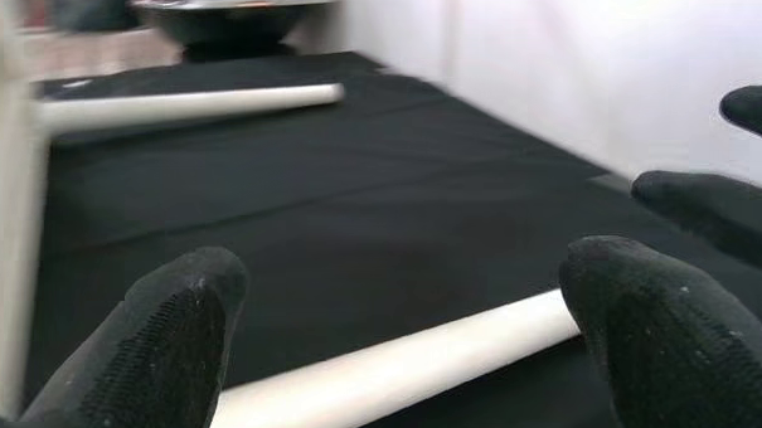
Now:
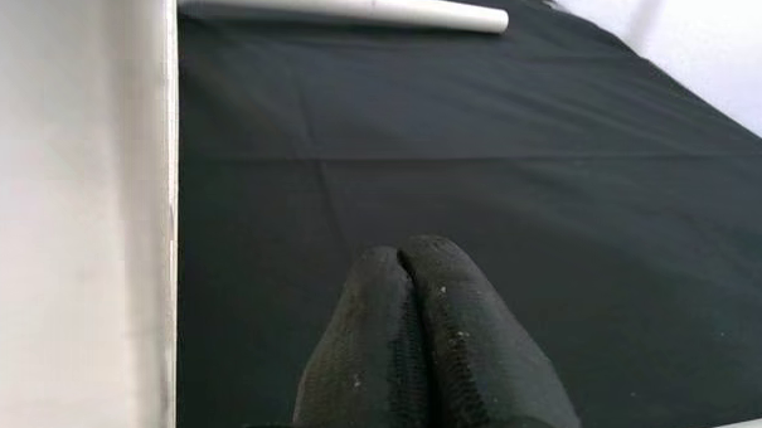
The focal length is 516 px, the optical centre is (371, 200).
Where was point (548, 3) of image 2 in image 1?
[379, 69]
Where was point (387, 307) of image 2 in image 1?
on the gripper
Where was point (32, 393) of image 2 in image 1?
out of view
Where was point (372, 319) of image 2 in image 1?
on the gripper
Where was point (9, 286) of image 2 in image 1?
out of view
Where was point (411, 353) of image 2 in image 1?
on the gripper
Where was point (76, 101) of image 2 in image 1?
out of view
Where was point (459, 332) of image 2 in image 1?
on the gripper
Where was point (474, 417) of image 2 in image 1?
on the gripper
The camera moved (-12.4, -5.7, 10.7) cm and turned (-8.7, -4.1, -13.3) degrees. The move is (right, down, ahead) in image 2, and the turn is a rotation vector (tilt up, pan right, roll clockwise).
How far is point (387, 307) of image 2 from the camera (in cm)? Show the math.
Match in image 1: it moves with the camera, so can't triangulate
Estimated depth ≈ 7.0 cm
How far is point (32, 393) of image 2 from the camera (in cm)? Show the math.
Match in image 1: out of view, so can't triangulate
Estimated depth ≈ 7.4 cm
